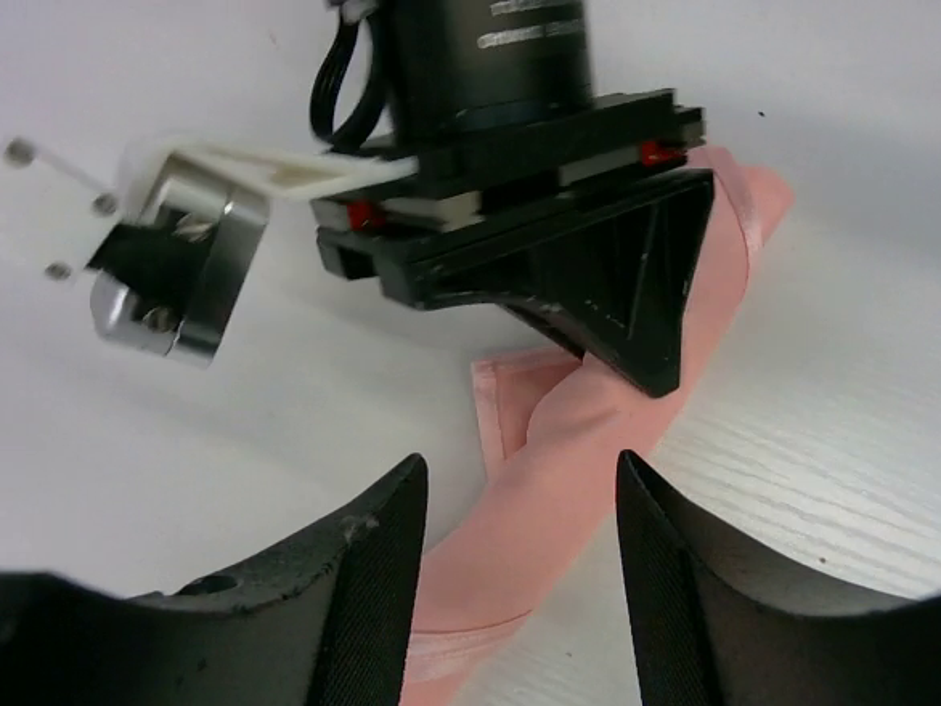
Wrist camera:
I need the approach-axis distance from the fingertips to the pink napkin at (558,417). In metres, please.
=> about 0.053 metres
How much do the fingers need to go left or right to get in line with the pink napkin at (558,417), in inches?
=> right: 0.6 inches
